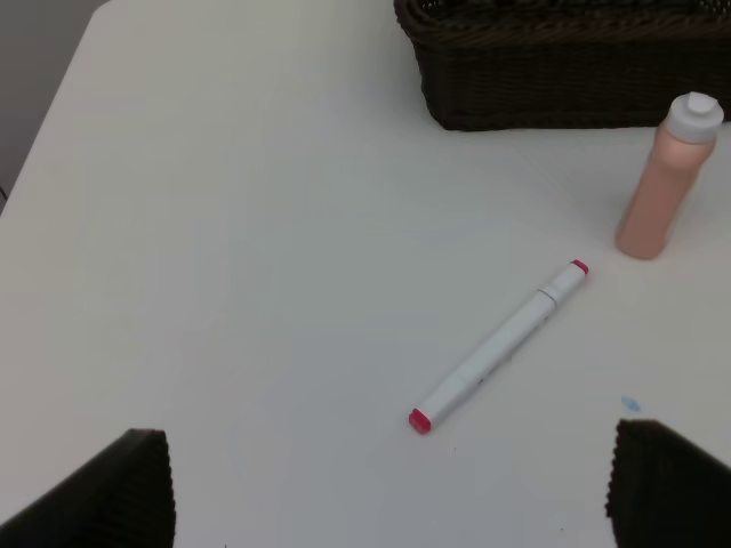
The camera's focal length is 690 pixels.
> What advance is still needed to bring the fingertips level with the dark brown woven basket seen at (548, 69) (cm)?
About 36.2 centimetres.
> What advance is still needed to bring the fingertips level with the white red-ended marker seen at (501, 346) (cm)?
About 23.6 centimetres.
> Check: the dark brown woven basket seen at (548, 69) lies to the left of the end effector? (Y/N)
N
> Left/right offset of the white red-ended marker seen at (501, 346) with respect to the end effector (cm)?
7.0 centimetres right.
